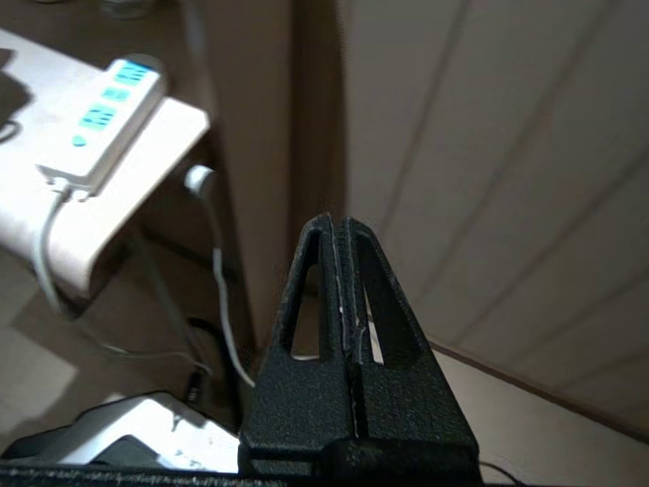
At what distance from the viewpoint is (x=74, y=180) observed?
0.387 meters

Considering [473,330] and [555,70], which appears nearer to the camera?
[555,70]

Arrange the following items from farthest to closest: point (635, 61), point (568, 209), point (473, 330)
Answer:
point (473, 330)
point (568, 209)
point (635, 61)

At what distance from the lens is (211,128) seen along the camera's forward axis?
419 mm

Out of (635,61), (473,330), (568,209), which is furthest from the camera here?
(473,330)

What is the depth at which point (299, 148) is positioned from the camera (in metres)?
0.707

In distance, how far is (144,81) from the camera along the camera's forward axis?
16.71 inches

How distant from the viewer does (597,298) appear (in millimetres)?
649

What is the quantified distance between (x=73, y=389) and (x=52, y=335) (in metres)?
0.158

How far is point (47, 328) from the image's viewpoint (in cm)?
110.7

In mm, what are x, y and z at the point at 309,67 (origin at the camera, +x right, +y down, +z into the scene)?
(-21, -232, 576)

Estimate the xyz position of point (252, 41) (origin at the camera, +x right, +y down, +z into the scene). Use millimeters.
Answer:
(-71, -198, 424)

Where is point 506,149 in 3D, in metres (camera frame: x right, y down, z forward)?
(0.216, -0.112, 0.537)

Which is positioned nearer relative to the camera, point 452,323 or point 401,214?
point 401,214

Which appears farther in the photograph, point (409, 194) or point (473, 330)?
point (473, 330)

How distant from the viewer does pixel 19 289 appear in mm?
1163

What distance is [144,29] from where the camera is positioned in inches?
20.59

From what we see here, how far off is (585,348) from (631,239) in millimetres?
291

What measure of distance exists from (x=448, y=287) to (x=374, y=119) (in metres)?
0.373

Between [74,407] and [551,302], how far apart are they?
1058 millimetres

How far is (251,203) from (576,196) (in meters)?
0.398

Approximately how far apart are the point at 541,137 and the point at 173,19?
1.504 ft

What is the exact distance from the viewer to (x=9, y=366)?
1055mm
